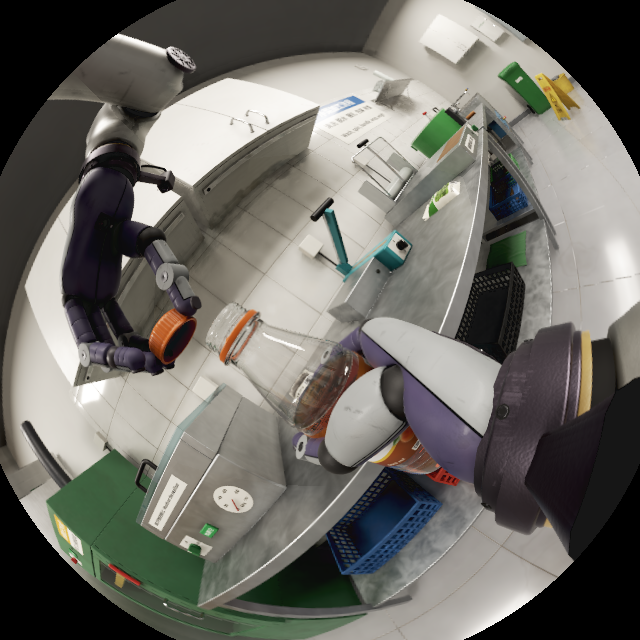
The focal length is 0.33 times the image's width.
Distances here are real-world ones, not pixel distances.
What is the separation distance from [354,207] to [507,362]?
3.824 ft

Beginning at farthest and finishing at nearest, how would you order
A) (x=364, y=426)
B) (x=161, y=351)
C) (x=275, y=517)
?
(x=275, y=517) > (x=161, y=351) > (x=364, y=426)

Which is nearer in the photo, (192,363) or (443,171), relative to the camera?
(443,171)

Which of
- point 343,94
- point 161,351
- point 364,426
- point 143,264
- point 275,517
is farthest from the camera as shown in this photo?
point 343,94

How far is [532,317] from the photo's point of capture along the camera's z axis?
55.9 centimetres

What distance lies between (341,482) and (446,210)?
672mm

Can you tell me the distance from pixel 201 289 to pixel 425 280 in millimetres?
845

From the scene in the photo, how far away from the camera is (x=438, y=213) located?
1.700 ft

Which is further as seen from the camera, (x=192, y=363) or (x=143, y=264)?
(x=192, y=363)

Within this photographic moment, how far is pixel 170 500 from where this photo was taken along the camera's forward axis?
0.245 meters

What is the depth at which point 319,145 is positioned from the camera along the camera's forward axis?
3.359 feet

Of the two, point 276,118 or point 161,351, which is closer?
point 161,351

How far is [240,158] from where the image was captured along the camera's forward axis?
0.616 metres

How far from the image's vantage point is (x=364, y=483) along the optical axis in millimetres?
215

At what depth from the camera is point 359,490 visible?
0.696ft

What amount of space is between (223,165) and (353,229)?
0.688m

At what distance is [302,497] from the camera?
0.258 m

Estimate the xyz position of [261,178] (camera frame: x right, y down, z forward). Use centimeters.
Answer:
(-29.8, -72.2, 88.3)

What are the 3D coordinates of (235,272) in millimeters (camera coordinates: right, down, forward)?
(-367, -207, 854)

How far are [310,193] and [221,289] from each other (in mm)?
664

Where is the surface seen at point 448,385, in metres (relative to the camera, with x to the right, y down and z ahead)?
(0.038, 0.019, 0.053)

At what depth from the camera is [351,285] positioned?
0.621 meters

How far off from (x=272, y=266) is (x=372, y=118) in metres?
1.655
